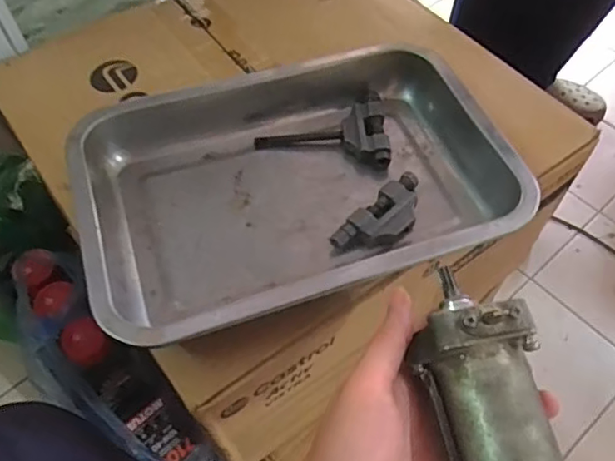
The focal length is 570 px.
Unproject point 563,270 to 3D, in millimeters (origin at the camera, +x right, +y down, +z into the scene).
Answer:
(411, 63, 909)

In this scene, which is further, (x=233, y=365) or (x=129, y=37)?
(x=129, y=37)

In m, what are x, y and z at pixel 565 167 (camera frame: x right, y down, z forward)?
(0.216, -0.053, 0.474)

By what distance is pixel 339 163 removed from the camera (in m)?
0.47

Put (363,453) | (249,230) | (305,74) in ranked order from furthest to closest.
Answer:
(305,74) → (249,230) → (363,453)

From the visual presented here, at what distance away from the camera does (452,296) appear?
1.026ft

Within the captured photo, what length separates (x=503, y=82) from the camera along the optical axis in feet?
1.70

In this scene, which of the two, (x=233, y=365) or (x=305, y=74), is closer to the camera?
(x=233, y=365)

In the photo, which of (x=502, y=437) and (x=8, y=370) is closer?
(x=502, y=437)

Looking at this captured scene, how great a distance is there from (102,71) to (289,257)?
0.26m

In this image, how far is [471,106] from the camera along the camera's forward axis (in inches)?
17.47

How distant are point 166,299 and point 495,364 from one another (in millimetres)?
228

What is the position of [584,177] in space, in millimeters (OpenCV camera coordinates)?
(487, -93, 998)

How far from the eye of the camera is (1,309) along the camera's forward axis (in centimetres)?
75.2

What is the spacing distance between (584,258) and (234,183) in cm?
69.1

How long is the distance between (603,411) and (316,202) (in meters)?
0.60

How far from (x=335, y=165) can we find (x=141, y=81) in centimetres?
20.5

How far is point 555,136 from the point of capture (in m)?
0.48

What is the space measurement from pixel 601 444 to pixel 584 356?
0.12m

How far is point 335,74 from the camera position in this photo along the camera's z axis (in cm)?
48.9

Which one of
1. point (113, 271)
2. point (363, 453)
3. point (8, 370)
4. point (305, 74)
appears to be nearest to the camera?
point (363, 453)

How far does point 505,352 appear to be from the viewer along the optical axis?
0.28m

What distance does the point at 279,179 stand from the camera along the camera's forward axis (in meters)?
0.46
